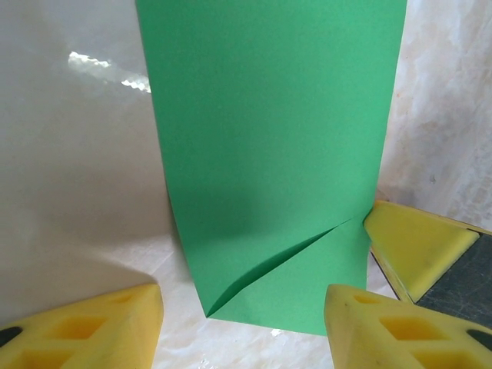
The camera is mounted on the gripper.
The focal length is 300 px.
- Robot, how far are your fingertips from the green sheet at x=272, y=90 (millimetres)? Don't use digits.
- sixty-three millimetres
